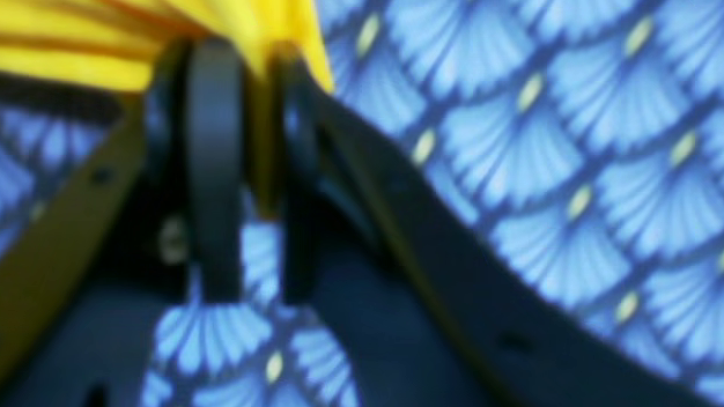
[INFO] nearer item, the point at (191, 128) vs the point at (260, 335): The point at (191, 128).
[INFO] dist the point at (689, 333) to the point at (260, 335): 10.1 centimeters.
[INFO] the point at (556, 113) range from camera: 14.8 centimeters.
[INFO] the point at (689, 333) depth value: 16.9 centimeters.
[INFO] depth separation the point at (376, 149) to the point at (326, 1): 3.9 centimeters.
